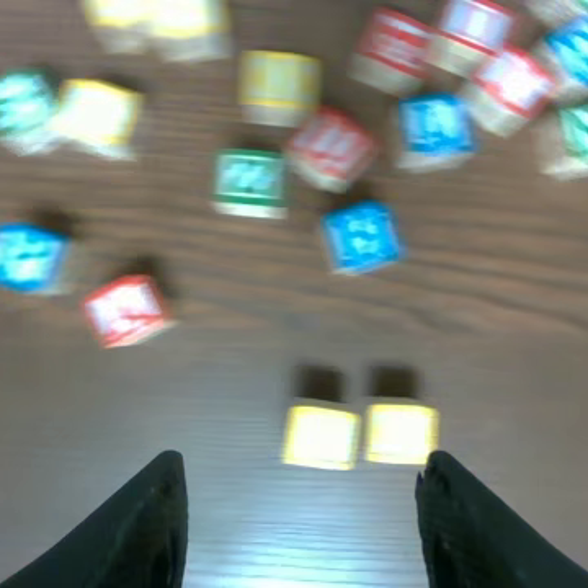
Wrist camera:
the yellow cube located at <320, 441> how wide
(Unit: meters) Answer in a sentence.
The true width of the yellow cube located at <320, 441> is 0.036 m.
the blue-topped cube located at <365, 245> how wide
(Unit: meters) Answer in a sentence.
The true width of the blue-topped cube located at <365, 245> is 0.037 m.
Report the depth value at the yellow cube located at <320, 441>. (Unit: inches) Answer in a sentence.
From where the picture was taken, the yellow cube located at <320, 441> is about 10.8 in away.
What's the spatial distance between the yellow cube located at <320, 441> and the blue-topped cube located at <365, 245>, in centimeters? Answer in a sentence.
The Euclidean distance from the yellow cube located at <320, 441> to the blue-topped cube located at <365, 245> measures 10.5 cm.
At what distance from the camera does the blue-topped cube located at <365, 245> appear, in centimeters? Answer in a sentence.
In this image, the depth of the blue-topped cube located at <365, 245> is roughly 28.1 cm.
